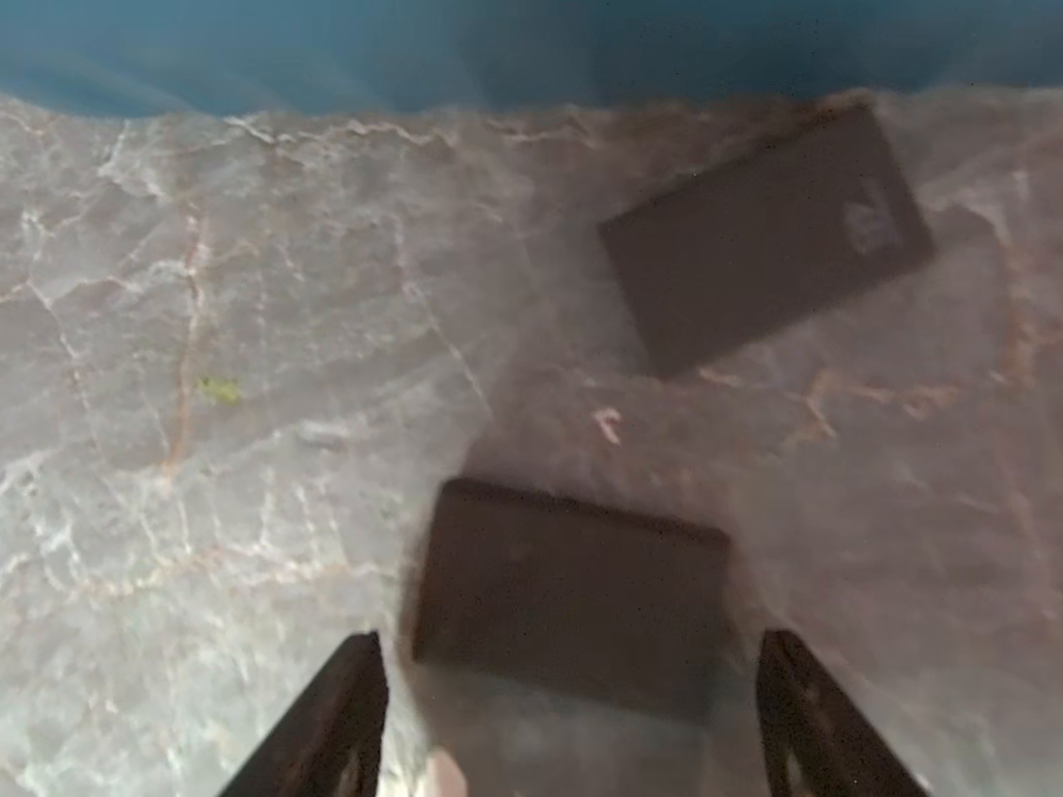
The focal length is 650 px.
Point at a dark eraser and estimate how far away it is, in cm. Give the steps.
Location: (570, 597)
Opposite edges: (424, 568), (724, 629)
Size in the image = √((724 - 424)² + (629 - 568)²) = 306 px
Real size ≈ 4.6 cm
Distance from the camera = focal length · real size / size in the image = 650 · 4.6 / 306 = 9.8 cm
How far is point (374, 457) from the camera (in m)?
0.109
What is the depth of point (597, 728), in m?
0.101
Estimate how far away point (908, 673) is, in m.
0.097
